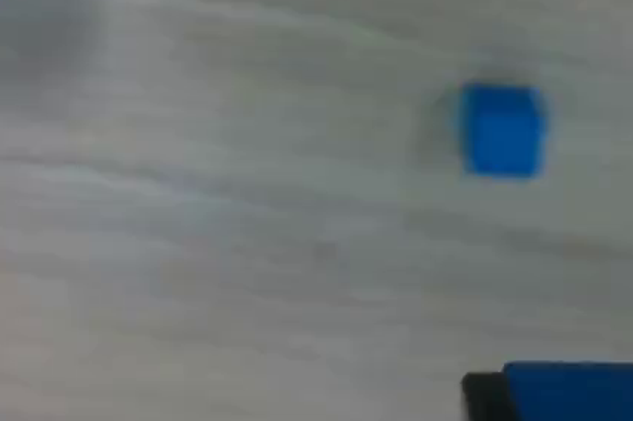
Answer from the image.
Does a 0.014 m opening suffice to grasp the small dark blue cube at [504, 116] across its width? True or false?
False
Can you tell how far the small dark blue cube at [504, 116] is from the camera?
0.314 m
